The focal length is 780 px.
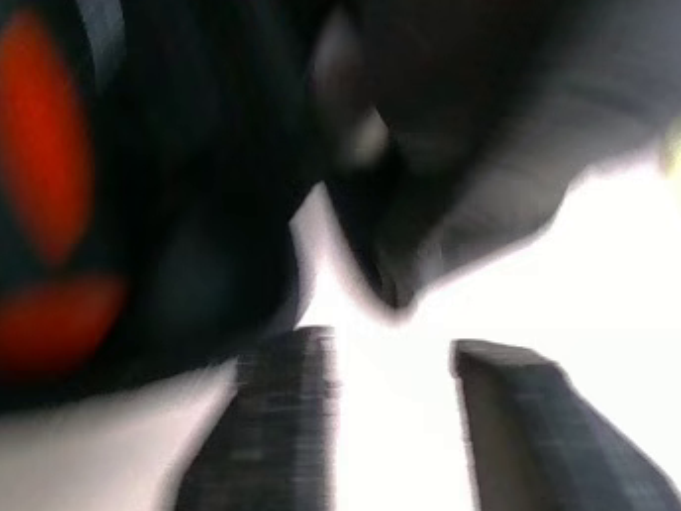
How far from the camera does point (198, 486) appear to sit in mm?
71

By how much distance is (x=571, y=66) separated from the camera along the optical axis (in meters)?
0.096

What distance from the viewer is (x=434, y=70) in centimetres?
11.3

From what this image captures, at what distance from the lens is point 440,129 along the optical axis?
0.114 metres

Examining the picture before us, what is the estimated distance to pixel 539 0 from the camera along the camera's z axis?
3.68 inches

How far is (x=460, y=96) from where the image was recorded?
11.0 centimetres

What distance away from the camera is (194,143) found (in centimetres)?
14.2

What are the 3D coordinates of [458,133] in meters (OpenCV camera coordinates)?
(0.017, -0.017, 0.113)

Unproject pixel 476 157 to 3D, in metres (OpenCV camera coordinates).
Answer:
(0.019, -0.014, 0.113)

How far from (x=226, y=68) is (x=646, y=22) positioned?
0.239ft

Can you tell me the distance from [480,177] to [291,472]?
0.192ft

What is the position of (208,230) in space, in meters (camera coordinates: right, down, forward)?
(-0.024, -0.004, 0.146)

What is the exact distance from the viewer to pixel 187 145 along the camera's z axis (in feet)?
0.467

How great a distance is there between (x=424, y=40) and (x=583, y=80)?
0.025m

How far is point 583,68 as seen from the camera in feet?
0.317

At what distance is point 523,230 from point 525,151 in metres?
0.026

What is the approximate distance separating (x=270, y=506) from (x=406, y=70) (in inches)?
2.80
